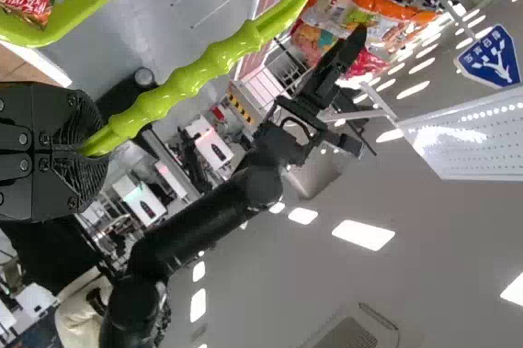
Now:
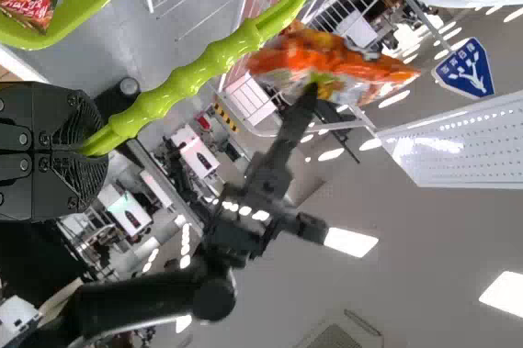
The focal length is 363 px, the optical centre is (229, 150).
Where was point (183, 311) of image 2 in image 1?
moved
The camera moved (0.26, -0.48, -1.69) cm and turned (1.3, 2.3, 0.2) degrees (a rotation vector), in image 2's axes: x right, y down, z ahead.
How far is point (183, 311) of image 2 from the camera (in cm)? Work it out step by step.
Same point in image 1: it moved, so can't triangulate
Depth by eye ≈ 51.7 cm
